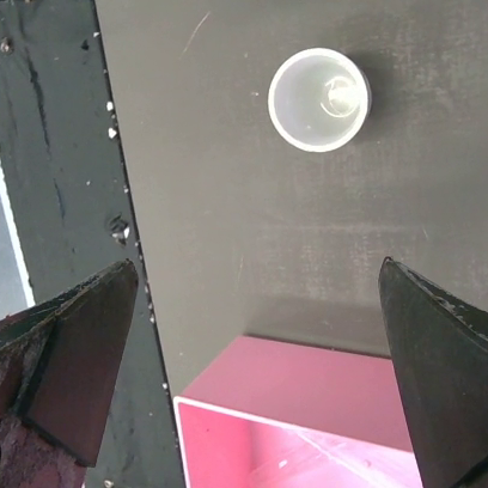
How far is the pink bin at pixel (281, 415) from where the fingertips are? 10.6cm
